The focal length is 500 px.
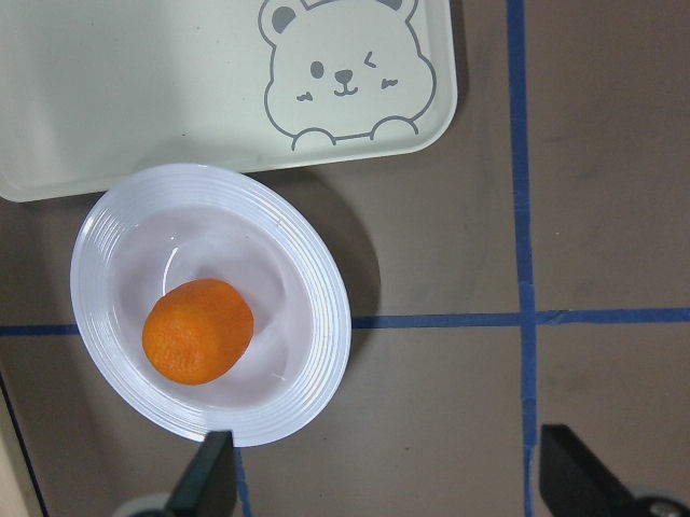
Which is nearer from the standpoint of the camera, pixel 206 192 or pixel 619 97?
pixel 619 97

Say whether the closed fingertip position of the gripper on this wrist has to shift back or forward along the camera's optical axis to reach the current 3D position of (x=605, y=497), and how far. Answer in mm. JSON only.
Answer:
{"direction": "back", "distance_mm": 51}

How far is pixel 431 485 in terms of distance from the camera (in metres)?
0.403

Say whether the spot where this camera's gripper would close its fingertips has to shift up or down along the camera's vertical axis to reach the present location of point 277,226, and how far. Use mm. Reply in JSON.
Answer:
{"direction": "up", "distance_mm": 79}

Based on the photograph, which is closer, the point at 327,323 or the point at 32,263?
the point at 327,323

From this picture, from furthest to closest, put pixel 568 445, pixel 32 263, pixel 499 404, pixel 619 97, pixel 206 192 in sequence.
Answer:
pixel 32 263 → pixel 499 404 → pixel 206 192 → pixel 619 97 → pixel 568 445

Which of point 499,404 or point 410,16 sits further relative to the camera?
point 499,404

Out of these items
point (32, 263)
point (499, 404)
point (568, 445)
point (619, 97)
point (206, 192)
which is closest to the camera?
point (568, 445)

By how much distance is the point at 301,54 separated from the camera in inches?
12.84

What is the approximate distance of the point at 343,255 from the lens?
14.29 inches

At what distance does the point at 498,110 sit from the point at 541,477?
9.03 inches

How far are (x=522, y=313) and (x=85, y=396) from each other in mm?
393

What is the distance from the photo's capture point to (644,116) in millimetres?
293

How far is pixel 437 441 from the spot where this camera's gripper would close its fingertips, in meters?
0.251

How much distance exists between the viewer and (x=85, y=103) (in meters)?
0.372

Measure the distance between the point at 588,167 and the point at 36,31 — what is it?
0.396 metres

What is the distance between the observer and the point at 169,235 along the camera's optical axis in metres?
0.375

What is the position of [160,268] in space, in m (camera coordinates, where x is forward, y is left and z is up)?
(0.391, 0.146, -0.008)

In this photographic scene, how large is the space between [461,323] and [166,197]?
0.739ft

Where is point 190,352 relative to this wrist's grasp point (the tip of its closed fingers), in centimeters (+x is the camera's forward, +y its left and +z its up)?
(17.3, 11.6, -0.5)

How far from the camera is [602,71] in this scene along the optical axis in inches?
11.47

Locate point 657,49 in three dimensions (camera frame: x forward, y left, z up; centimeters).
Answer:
(28.2, -17.5, 11.9)

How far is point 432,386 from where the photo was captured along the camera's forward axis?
1.236 feet

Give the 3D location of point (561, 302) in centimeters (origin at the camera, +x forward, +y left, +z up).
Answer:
(33.6, -14.3, -2.9)

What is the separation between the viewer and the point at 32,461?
20.02 inches

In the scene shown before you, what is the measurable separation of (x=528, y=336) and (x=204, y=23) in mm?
307

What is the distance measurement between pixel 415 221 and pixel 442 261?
0.034 m
